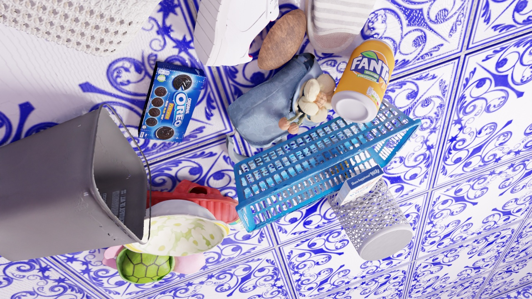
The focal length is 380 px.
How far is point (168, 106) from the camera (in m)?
0.646
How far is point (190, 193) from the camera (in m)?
0.794
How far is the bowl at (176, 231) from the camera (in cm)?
77.4
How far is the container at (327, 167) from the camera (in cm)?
76.8
